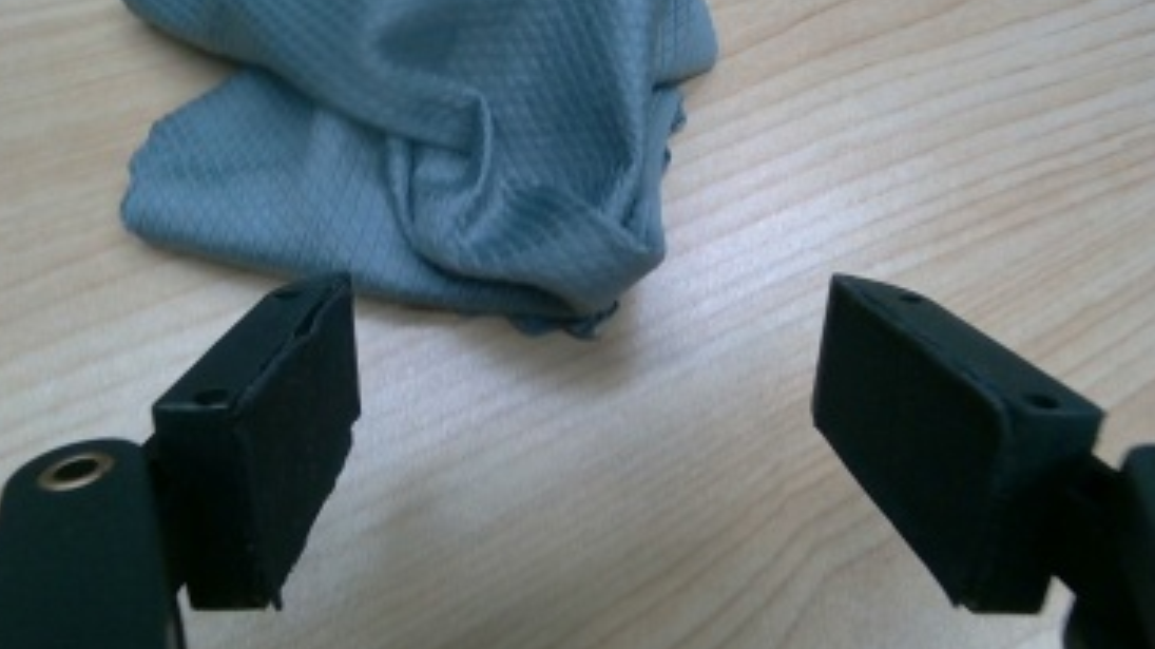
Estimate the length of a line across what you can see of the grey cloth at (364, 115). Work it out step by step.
True size ≈ 11.4 cm
Opposite edges: (169, 115), (678, 115)
Size in the image = 678 - 169 = 509 px
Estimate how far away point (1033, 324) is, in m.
0.139
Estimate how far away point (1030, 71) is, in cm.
17.8
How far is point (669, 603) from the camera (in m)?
0.111
